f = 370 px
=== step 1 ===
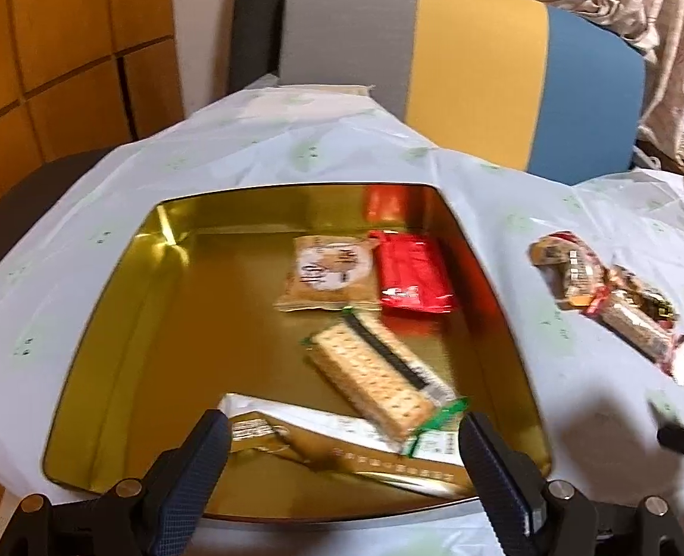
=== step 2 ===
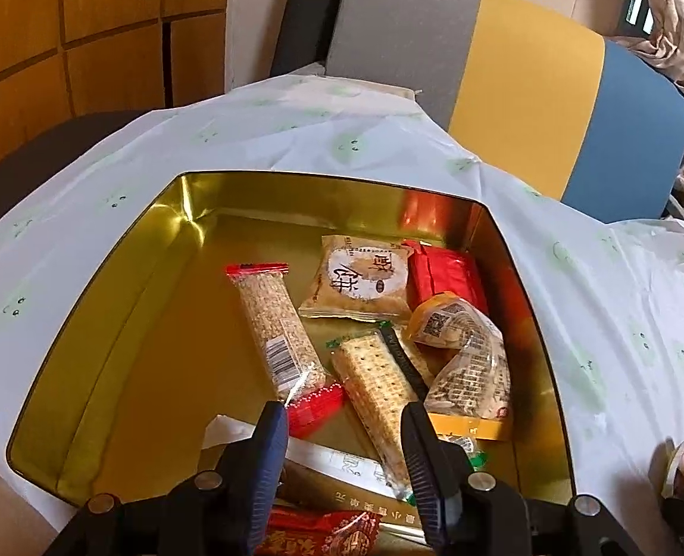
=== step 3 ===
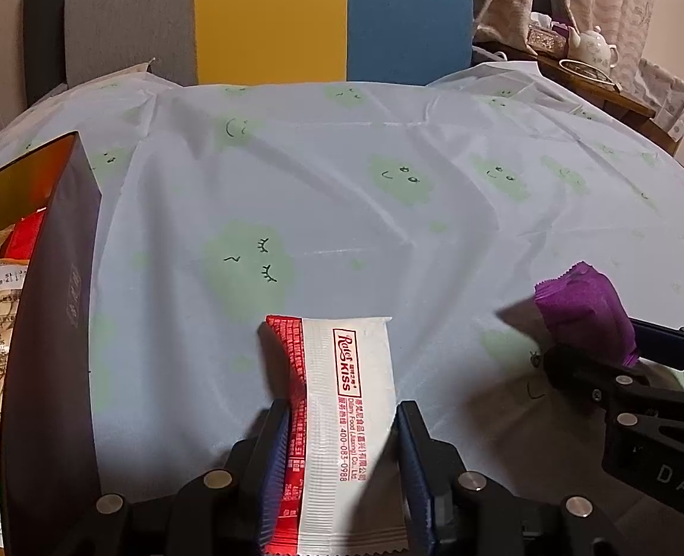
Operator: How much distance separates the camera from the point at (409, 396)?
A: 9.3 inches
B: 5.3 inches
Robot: B: 5.3 inches
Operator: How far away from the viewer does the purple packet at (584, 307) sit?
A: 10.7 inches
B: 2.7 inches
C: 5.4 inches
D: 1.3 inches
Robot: C: 5.4 inches
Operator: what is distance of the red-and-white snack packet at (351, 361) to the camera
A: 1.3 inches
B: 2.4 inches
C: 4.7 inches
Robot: C: 4.7 inches
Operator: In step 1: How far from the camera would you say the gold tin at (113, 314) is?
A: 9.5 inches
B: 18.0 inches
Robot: A: 9.5 inches
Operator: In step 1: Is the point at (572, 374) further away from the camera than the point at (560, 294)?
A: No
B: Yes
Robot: A: No
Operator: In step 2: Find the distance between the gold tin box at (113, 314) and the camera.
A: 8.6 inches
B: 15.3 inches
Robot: A: 8.6 inches
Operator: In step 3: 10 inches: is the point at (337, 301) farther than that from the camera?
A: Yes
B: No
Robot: B: No
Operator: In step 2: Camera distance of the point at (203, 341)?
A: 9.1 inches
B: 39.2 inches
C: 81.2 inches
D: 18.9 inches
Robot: A: 9.1 inches
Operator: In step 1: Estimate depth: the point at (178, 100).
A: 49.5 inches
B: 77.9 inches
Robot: A: 49.5 inches
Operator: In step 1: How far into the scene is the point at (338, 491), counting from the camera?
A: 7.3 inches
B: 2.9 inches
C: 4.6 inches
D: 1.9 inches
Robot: A: 7.3 inches
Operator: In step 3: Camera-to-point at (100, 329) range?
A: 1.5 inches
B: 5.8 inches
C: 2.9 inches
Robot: B: 5.8 inches
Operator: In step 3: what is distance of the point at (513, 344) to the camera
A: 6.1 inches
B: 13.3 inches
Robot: A: 6.1 inches
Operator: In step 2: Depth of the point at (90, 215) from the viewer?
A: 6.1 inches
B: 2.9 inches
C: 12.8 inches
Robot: C: 12.8 inches
